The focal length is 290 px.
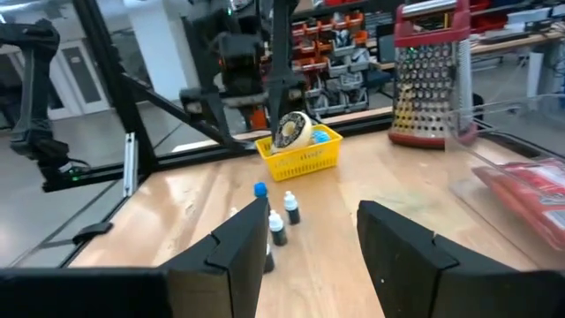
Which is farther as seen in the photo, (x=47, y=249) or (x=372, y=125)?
(x=47, y=249)

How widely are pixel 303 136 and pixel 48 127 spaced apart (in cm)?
62.7

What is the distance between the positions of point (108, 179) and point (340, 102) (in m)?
1.865

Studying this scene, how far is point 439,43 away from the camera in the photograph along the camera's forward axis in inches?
18.60

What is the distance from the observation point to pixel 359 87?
2210 mm

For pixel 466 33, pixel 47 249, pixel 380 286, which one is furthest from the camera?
pixel 47 249

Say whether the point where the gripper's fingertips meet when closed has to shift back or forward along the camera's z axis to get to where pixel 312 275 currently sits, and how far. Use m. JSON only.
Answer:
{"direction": "forward", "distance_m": 0.205}

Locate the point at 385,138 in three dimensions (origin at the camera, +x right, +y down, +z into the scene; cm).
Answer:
(22.3, -4.8, 62.7)

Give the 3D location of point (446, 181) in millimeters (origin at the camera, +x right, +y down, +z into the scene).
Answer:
(246, 33, 430)

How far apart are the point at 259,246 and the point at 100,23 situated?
2.242ft

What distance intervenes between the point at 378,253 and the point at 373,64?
2276 millimetres

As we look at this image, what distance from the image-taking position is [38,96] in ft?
2.180

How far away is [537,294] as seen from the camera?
0.125 feet

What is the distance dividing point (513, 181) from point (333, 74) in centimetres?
195.2

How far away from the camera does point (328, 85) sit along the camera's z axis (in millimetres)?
2247

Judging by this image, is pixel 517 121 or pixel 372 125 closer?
pixel 517 121

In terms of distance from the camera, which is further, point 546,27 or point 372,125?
point 546,27

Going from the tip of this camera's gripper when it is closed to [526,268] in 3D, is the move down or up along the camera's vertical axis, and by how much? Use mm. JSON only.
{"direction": "down", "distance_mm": 86}

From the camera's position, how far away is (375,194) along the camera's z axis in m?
0.434

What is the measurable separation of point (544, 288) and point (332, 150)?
0.496 m

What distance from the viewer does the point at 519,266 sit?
0.903 ft

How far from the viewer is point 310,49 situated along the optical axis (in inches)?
83.46

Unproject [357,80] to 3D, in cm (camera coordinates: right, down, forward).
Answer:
(56.5, -60.3, 217.4)

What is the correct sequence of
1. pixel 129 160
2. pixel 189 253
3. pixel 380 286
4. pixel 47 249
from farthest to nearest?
pixel 47 249, pixel 129 160, pixel 380 286, pixel 189 253

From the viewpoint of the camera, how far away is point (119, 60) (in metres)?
0.606

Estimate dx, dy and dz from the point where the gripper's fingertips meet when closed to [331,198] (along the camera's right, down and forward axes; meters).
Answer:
(0.064, 0.042, 0.340)

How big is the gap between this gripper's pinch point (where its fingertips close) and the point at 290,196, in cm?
29.2
